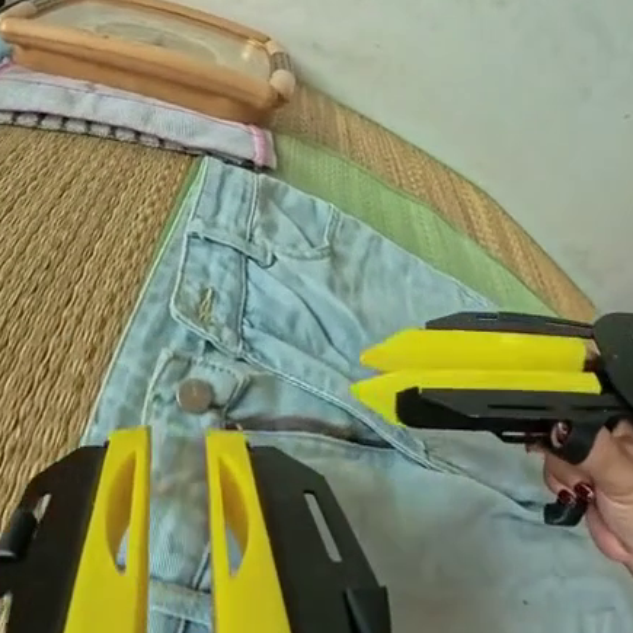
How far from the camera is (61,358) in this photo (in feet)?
0.89

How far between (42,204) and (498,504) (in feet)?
1.88

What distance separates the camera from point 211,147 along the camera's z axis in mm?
537

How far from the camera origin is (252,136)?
0.61m

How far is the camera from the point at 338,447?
0.33 metres

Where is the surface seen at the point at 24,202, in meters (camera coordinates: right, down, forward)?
(-0.280, -0.138, 0.350)

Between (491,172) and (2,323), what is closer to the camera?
(2,323)

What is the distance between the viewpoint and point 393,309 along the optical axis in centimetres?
54.6

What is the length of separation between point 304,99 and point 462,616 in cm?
100.6

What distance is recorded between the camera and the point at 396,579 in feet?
0.93

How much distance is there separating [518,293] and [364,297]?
0.60 m

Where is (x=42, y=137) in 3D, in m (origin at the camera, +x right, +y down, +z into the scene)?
(-0.313, -0.254, 0.432)

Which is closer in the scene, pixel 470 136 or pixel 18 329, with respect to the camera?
pixel 18 329

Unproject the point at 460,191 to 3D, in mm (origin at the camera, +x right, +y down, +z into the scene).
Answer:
(402, -351, 1131)

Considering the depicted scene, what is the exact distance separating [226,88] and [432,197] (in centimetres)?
54.0

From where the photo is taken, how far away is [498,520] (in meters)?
0.40

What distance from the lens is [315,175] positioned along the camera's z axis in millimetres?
689

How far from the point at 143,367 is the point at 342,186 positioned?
1.735ft

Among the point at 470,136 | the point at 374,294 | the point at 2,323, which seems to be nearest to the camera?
the point at 2,323

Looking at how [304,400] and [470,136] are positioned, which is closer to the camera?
[304,400]

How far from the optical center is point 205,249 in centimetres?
39.6

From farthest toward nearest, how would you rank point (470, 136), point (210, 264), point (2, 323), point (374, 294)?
1. point (470, 136)
2. point (374, 294)
3. point (210, 264)
4. point (2, 323)

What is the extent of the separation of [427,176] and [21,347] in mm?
993
